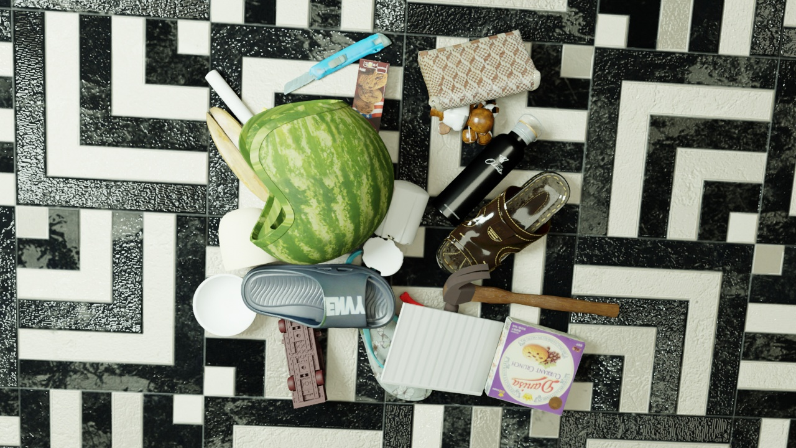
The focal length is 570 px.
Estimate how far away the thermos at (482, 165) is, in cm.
98.9
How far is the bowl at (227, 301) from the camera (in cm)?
101.2
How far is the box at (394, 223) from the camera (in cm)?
98.3
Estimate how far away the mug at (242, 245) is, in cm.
97.4
